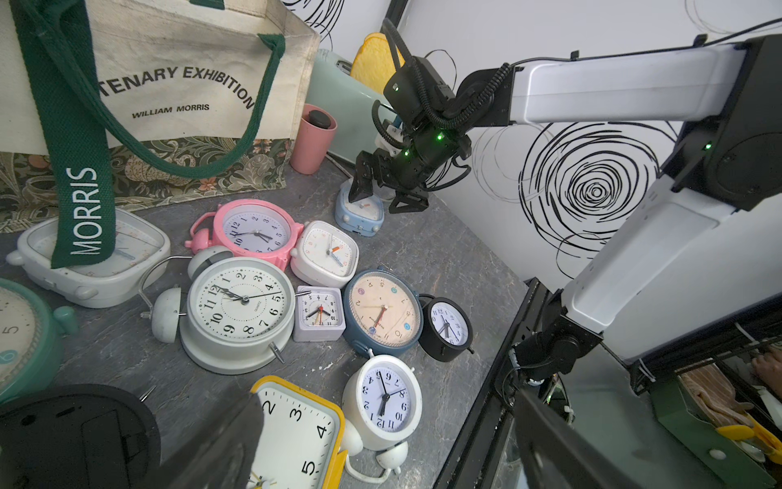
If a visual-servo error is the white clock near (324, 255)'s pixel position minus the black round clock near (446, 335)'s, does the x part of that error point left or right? left
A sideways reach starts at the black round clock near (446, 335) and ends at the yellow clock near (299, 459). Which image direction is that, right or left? left
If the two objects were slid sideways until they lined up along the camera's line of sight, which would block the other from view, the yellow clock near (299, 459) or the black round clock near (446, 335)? the yellow clock
